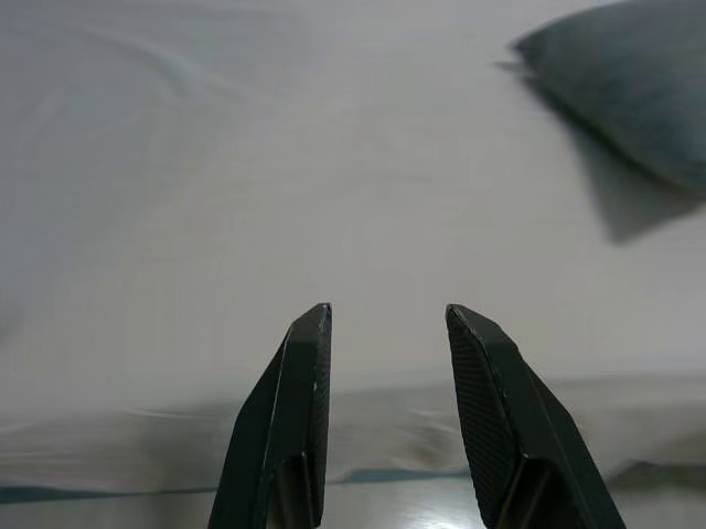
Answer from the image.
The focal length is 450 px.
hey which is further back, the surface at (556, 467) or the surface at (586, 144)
the surface at (586, 144)
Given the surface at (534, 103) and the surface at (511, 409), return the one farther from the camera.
the surface at (534, 103)
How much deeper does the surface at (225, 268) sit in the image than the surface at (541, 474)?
about 13.1 inches
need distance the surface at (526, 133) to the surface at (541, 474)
about 18.6 inches
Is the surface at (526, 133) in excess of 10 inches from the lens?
yes
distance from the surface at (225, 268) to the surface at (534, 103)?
about 15.0 inches
